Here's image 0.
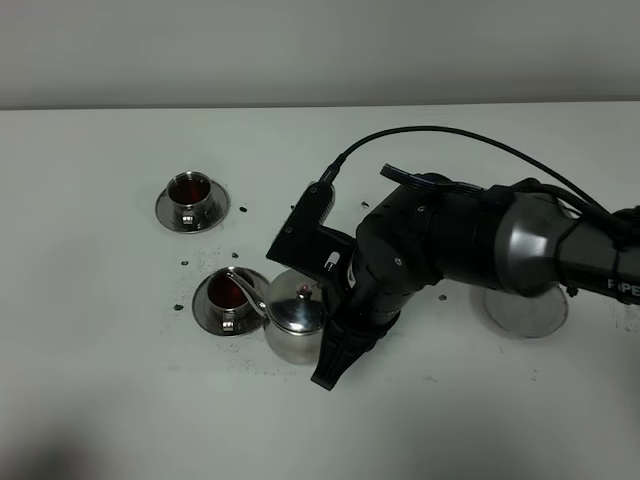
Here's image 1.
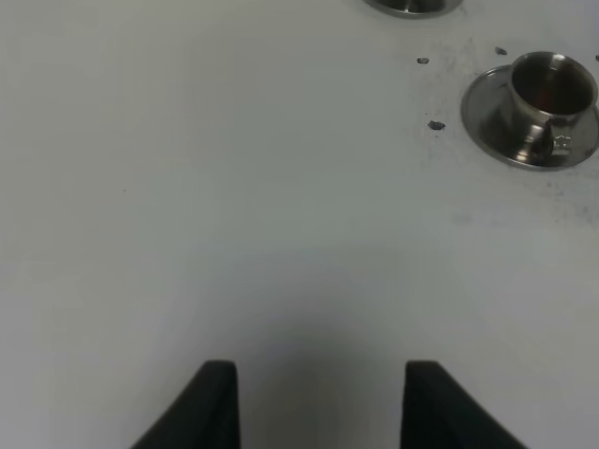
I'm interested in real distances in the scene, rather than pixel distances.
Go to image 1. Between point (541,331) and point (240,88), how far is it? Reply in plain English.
Roughly 257 mm in a straight line.
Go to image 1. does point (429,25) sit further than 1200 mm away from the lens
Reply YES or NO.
NO.
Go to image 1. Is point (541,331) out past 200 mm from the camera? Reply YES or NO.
YES.
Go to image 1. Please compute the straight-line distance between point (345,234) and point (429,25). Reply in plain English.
Estimated: 204 mm.
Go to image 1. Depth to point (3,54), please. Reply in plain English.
464 mm.
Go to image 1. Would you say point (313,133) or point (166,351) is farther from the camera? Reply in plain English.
Point (313,133).
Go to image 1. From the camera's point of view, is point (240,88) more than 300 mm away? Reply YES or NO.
YES.
